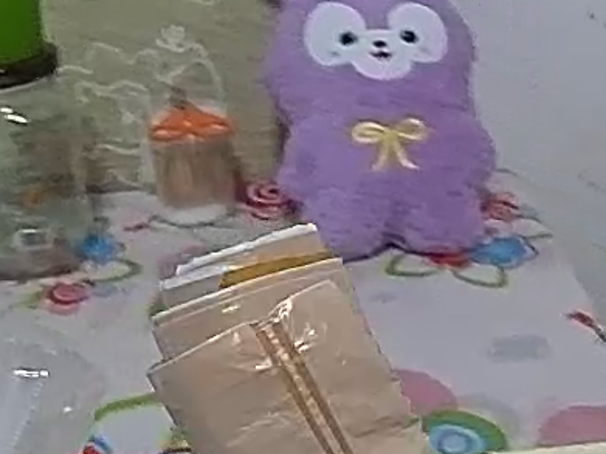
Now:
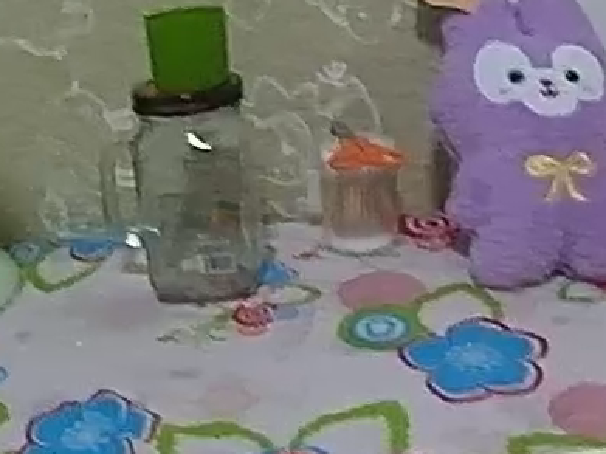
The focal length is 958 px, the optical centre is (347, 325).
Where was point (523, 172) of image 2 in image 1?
[349, 140]
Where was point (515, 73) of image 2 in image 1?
[346, 35]
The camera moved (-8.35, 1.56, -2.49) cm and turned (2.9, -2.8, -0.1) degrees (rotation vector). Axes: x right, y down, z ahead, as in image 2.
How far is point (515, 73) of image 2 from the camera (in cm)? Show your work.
Same point in image 1: (346, 35)
Lens distortion: too large to triangulate
Depth by eye ≈ 62.5 cm
